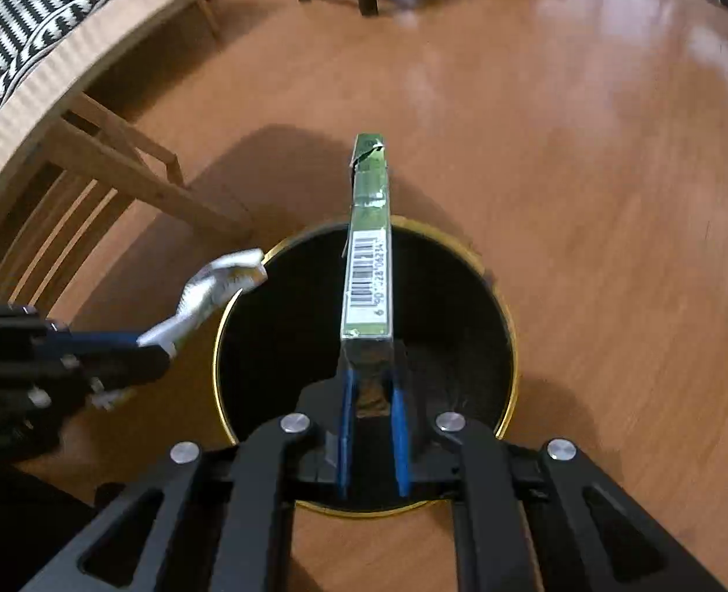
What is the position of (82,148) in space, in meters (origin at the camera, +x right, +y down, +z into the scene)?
(-0.342, -0.167, 0.303)

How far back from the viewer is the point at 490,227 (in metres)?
0.556

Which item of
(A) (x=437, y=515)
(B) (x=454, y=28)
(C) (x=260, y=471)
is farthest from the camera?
(B) (x=454, y=28)

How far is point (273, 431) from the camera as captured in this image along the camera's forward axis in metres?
0.079

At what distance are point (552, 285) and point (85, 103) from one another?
2.967ft

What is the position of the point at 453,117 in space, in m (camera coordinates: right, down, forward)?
(0.184, -0.363, 0.652)

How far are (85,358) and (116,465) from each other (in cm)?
65.1

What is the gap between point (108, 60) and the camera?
22.4 cm

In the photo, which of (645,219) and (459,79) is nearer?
(645,219)

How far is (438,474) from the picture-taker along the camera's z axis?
7.0 centimetres

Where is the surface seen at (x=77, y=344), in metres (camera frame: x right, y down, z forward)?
(-0.127, 0.025, 0.120)

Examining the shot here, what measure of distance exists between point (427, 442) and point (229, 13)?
174.7 cm

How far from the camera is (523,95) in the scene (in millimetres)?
649

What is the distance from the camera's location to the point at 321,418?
0.086 meters

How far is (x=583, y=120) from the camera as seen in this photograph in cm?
60.1

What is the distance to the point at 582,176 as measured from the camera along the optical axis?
1.831ft

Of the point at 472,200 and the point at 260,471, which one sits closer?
the point at 260,471

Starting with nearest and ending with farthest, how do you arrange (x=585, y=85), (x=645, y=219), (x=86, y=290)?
(x=645, y=219)
(x=585, y=85)
(x=86, y=290)

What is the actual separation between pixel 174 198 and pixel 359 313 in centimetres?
49.9

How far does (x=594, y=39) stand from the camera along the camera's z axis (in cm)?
70.1

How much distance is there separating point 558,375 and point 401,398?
1.525 feet

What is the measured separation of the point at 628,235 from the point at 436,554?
61.2cm

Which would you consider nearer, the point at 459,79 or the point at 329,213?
the point at 329,213
